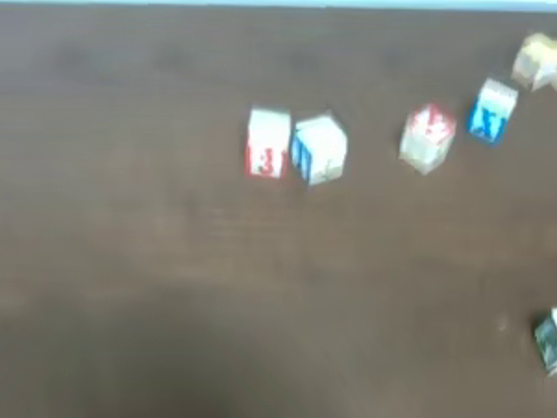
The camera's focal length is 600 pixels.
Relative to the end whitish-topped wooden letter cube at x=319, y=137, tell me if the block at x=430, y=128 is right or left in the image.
Right
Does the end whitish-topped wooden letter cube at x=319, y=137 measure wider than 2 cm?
Yes
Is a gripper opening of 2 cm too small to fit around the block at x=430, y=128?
Yes
